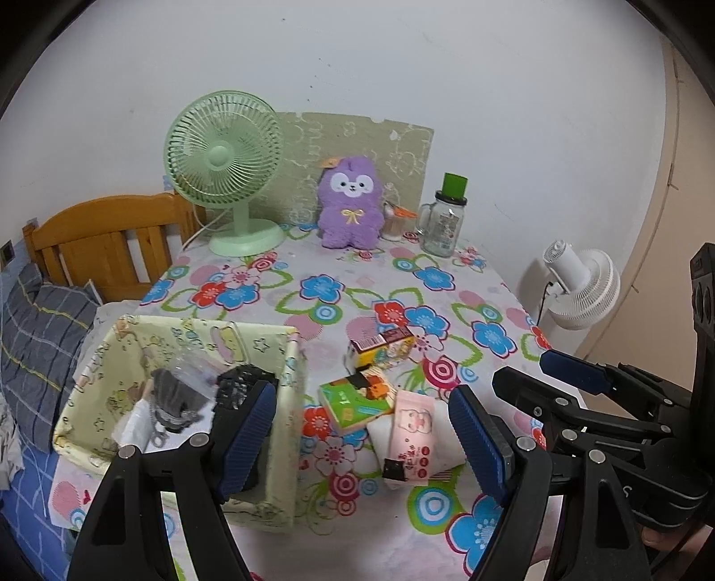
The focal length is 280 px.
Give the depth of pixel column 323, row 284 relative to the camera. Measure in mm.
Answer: 456 mm.
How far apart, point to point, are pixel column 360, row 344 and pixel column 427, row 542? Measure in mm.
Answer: 210 mm.
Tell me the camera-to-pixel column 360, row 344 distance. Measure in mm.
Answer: 287 mm.
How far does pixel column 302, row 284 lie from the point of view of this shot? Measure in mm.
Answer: 452 mm.
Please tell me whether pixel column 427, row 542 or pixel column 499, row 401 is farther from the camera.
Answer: Pixel column 499, row 401.
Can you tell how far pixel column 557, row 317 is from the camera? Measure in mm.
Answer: 693 mm.
